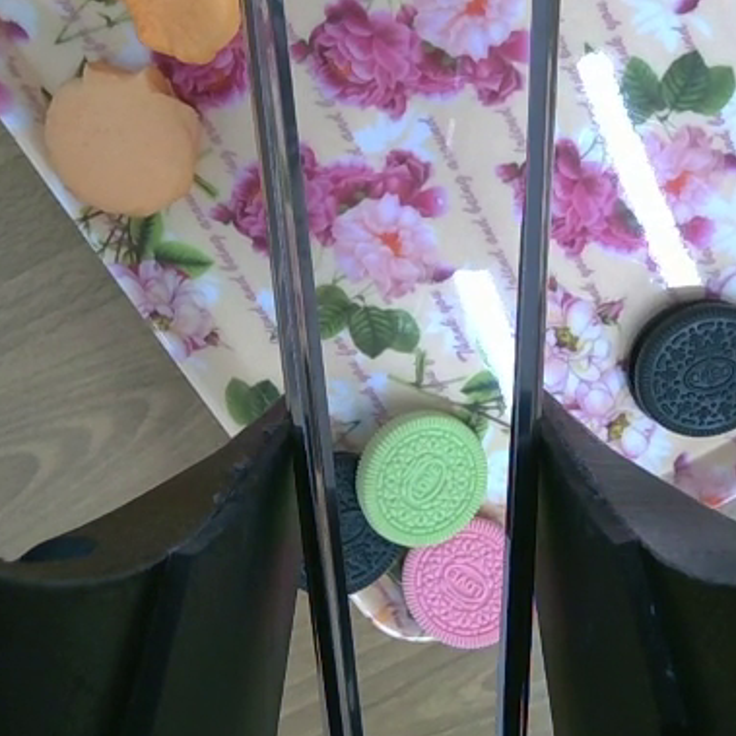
Which vertical line of a 3x3 composition grid lies closer to the black round cookie at (703, 358): left or right?
A. left
B. right
B
If a reach ended at the green round cookie at (424, 465) instead of the orange cookie at (121, 136), which way must the arm go to fix it, left or right?
A. left
B. right
A
Should someone who says the orange cookie at (121, 136) appears left of the gripper in the wrist camera view be corrected?
A. yes
B. no
B
If a robot told to pick up whichever of the black round cookie at (703, 358) or the green round cookie at (424, 465) is on the left grabbed the wrong one, which did it grab?
A. the green round cookie
B. the black round cookie
B
